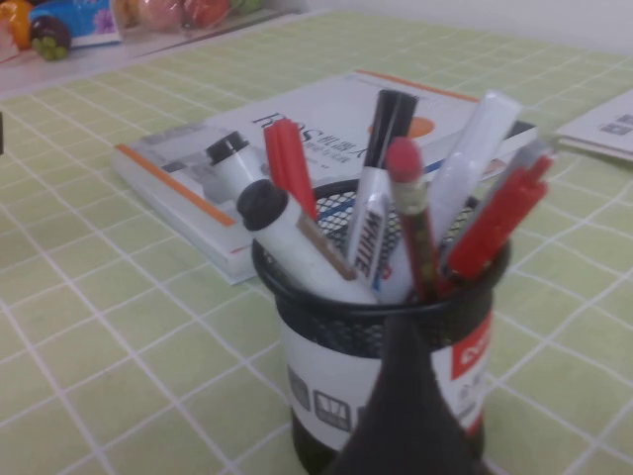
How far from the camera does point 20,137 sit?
0.63m

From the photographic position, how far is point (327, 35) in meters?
0.91

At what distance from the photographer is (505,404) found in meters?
0.27

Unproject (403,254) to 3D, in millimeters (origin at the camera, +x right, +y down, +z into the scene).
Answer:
(36, 4, 230)

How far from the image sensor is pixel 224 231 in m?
0.38

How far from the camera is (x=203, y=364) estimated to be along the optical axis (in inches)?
12.27

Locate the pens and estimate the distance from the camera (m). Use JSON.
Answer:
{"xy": [381, 198], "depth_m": 0.237}

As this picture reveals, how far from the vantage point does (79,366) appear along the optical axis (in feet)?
1.05

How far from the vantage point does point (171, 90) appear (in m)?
0.73

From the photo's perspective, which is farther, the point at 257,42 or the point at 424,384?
the point at 257,42

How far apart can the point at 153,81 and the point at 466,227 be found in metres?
0.66

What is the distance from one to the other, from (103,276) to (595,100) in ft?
1.59

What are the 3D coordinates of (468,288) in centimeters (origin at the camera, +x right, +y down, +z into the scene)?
(5.0, 1.4, 18.9)

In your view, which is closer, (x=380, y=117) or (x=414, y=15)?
(x=380, y=117)

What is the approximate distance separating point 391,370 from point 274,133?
165 mm

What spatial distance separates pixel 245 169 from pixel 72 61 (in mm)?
858

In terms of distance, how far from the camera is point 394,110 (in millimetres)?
233

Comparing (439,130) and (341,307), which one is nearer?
(341,307)

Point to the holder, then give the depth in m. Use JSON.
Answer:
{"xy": [326, 375], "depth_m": 0.205}
